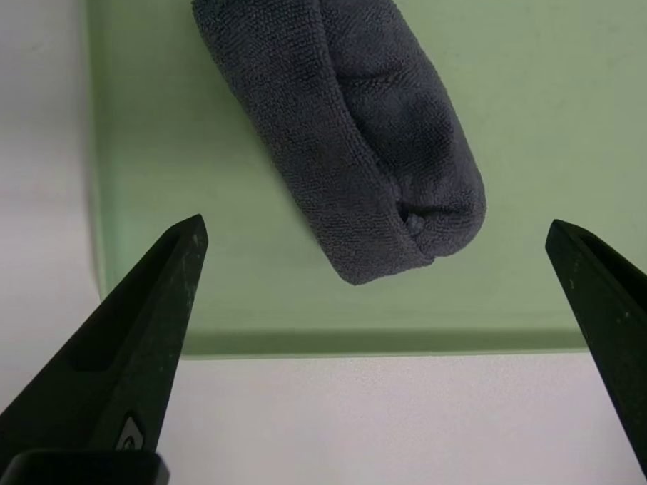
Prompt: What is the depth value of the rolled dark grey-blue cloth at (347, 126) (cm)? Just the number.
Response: 13.7

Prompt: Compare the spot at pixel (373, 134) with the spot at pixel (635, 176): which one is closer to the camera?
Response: spot at pixel (373, 134)

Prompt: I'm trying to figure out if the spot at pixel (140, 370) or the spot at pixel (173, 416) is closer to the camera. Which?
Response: spot at pixel (140, 370)

